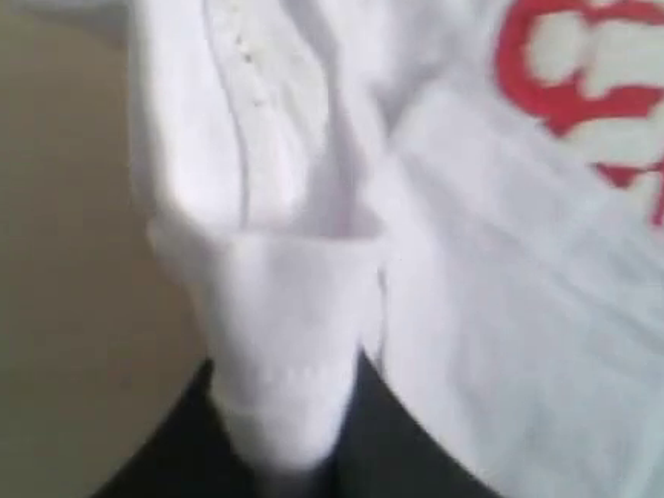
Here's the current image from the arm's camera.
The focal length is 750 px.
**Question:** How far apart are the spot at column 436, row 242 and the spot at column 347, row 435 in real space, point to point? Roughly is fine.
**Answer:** 16 cm

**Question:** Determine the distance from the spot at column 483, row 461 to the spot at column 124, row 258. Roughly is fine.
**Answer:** 13 cm

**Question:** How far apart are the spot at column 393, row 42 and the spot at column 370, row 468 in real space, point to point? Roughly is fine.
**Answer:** 19 cm

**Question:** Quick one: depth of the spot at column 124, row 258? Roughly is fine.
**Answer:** 21 cm

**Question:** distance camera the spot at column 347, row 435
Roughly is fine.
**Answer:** 8 cm

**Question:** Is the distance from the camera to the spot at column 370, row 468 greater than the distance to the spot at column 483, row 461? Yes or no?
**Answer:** no

